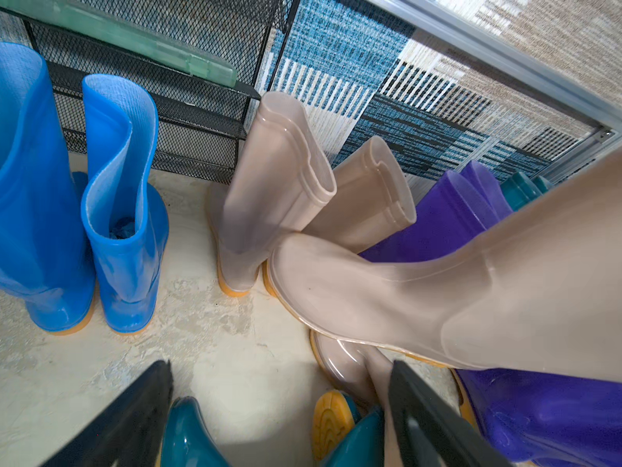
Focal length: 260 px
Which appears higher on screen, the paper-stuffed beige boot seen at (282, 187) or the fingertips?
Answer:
the paper-stuffed beige boot seen at (282, 187)
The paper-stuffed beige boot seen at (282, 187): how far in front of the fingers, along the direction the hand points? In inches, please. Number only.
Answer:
8.7
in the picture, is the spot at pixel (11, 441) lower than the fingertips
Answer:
yes
